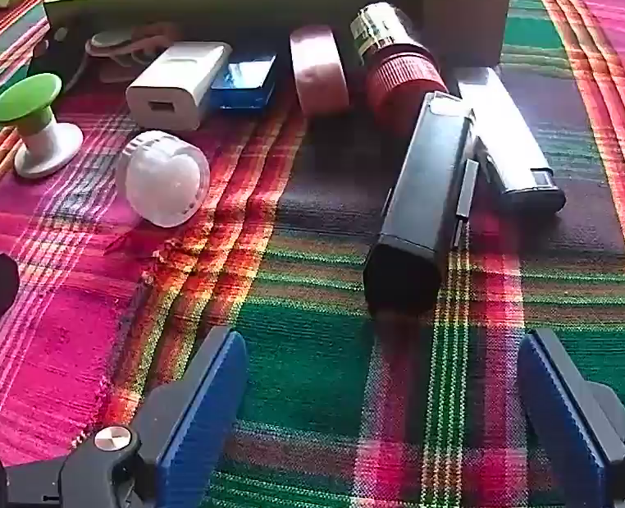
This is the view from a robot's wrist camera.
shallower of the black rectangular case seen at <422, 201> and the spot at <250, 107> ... black rectangular case seen at <422, 201>
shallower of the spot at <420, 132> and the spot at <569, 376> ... spot at <569, 376>
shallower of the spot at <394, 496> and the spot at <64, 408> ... spot at <394, 496>
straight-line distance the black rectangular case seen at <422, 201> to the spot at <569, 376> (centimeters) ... 5.8
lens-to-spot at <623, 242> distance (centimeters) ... 13.9
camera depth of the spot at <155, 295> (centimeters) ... 14.5
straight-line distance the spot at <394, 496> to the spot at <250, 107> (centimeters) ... 14.6
